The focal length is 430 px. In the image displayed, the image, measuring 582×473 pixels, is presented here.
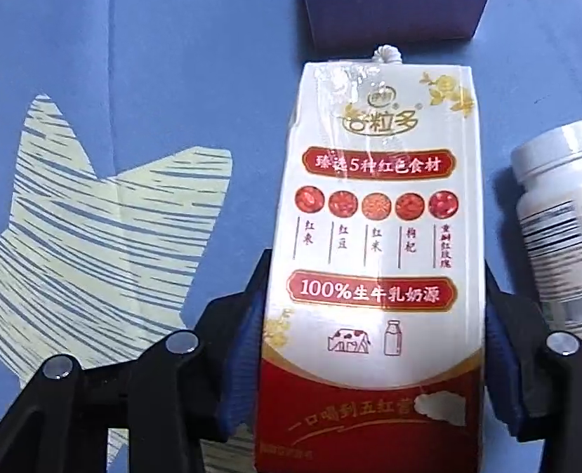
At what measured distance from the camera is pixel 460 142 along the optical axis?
0.098 meters

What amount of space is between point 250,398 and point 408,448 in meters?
0.036

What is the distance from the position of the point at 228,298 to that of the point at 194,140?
0.117 metres

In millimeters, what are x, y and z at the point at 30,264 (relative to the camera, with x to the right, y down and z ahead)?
(-144, 22, 207)

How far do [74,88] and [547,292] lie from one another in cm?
24.9

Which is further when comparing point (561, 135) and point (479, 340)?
point (561, 135)

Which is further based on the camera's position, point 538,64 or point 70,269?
point 70,269

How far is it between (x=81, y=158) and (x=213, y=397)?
17.4 cm

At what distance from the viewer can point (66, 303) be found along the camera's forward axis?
0.657ft

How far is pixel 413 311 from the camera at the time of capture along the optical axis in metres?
0.092

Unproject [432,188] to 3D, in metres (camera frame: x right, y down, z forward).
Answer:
(0.033, -0.011, 0.096)

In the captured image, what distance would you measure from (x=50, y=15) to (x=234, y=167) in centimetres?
17.5

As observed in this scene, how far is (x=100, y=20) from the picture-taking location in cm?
21.6

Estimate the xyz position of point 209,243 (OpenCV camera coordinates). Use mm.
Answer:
(-36, 4, 189)

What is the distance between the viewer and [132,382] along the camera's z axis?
0.074m

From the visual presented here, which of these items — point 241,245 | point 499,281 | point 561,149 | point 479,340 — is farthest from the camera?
point 241,245

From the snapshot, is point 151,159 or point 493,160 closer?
point 493,160

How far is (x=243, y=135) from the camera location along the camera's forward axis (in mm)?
192

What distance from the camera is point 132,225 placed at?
19.7 cm

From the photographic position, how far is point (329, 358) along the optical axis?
96 millimetres

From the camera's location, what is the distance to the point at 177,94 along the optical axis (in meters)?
0.200

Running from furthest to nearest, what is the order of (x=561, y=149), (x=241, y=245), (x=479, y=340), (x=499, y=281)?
(x=241, y=245) > (x=499, y=281) > (x=561, y=149) > (x=479, y=340)

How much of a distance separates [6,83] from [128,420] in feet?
0.846
